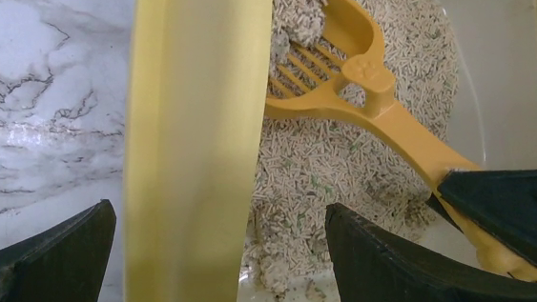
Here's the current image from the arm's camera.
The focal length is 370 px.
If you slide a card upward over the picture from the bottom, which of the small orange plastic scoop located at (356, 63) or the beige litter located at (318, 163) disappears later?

The small orange plastic scoop.

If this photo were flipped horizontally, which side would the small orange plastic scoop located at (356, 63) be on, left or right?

Left.

